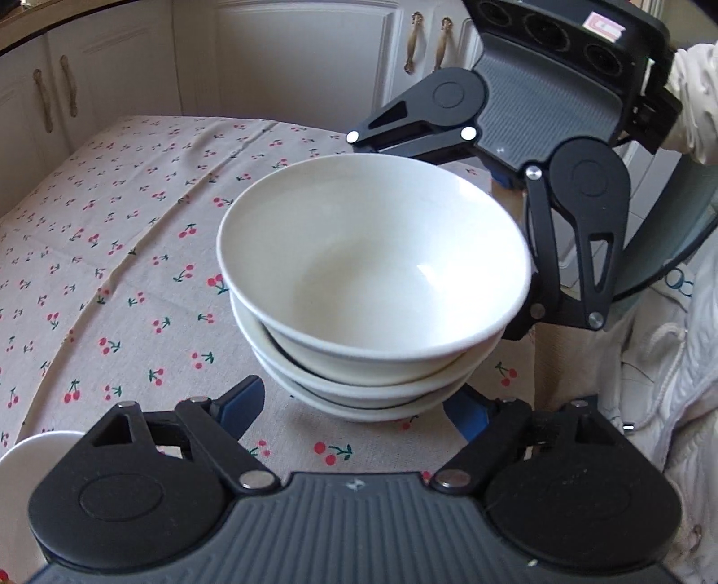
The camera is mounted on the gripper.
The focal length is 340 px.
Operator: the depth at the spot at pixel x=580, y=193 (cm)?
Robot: 11.7
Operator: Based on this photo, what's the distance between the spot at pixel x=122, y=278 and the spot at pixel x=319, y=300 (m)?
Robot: 0.166
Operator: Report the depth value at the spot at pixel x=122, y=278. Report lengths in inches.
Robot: 7.9
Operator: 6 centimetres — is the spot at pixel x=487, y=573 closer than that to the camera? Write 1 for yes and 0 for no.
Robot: 1
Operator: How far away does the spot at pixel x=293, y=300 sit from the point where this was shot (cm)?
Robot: 13.9
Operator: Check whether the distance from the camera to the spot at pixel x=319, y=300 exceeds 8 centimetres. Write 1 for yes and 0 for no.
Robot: 1
